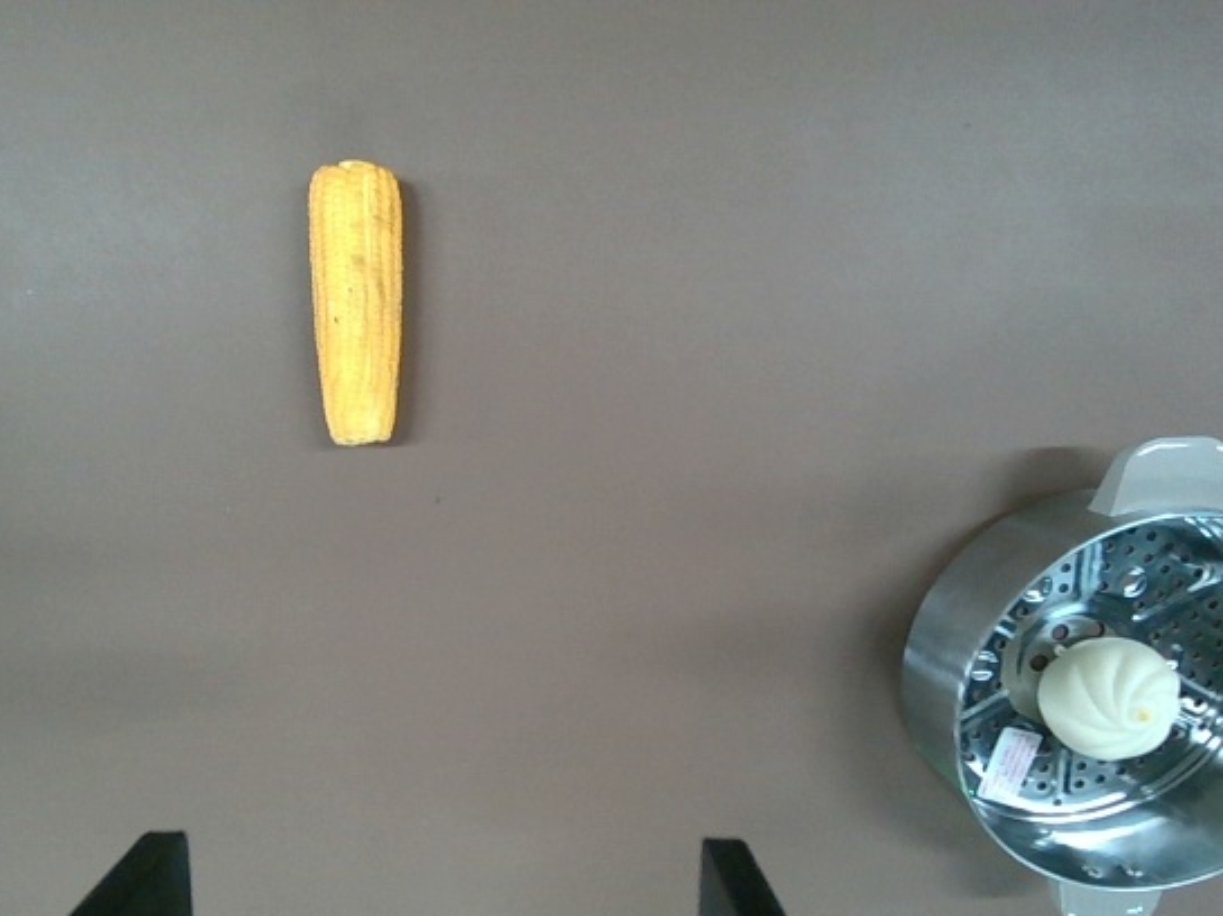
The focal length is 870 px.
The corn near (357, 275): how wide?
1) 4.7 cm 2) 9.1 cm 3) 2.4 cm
1) 4.7 cm
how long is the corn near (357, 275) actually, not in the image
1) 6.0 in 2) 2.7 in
1) 6.0 in
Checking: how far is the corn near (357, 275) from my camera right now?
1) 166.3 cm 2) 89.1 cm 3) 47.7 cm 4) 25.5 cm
3) 47.7 cm
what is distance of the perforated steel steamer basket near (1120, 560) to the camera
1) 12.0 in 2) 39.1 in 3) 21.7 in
3) 21.7 in
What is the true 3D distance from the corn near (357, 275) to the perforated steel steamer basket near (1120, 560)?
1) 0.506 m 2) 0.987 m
1) 0.506 m
